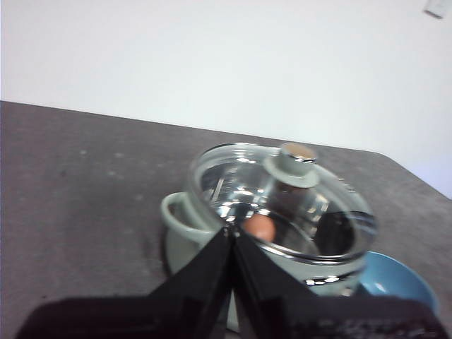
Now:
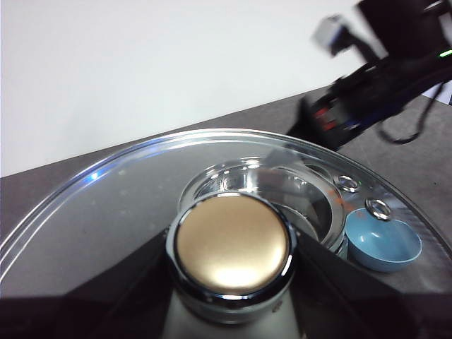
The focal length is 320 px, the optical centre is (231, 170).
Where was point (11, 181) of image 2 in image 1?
[6, 106]
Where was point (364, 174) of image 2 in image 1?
moved
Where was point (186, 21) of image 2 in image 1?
[245, 28]
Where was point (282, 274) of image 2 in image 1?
moved
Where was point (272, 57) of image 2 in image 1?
[306, 98]
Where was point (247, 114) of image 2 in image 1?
[263, 142]
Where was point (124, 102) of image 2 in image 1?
[154, 79]
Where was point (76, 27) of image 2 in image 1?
out of view
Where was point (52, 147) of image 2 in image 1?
[64, 91]
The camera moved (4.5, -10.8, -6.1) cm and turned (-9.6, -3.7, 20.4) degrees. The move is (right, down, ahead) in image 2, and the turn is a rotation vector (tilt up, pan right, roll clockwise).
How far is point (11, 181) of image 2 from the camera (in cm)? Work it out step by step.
In image 1: (6, 106)
Lens distortion: small
With the camera's turn undone = (6, 106) rotated by (9.6, 3.7, -20.4) degrees = (13, 133)
Disparity in y = 133 - 181 = -48 px
Pixels from centre = 133 - 170 = -37 px
Depth = (focal length * move down - pixels from centre * move ahead) / disparity = (320 * (-10.8) - (-37) * (-6.1)) / (-48) = (-3456 - 225.7) / (-48) = -3681.7 / (-48) = 76.7 cm
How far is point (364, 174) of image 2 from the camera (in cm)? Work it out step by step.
In image 1: it moved, so can't triangulate
Depth by eye: about 21.0 cm
